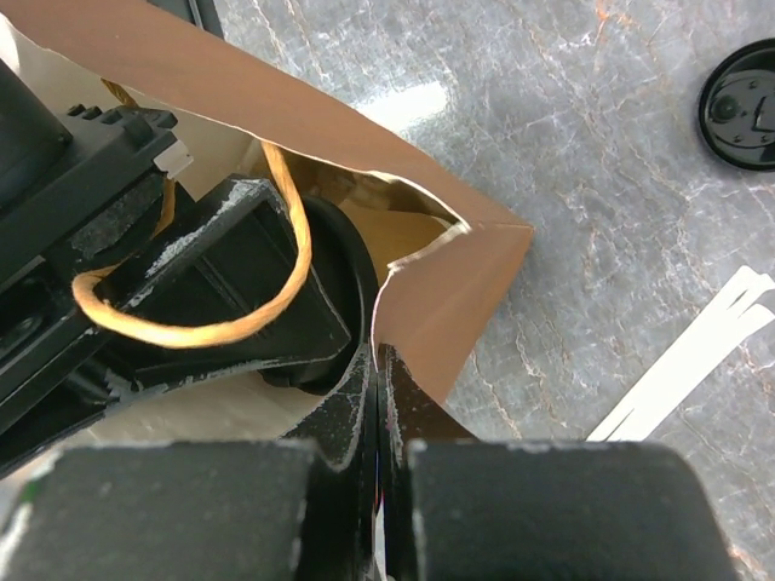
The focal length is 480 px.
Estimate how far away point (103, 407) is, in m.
0.113
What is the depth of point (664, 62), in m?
0.352
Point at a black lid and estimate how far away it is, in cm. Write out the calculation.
Location: (739, 93)
Endpoints: (736, 51), (736, 165)
Apparent span = 165 - 51 = 114 px
Real span ~ 7.7 cm
Distance from the camera = focal length * real span / apparent span = 480 * 7.7 / 114 = 32.4 cm
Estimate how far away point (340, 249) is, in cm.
18.9
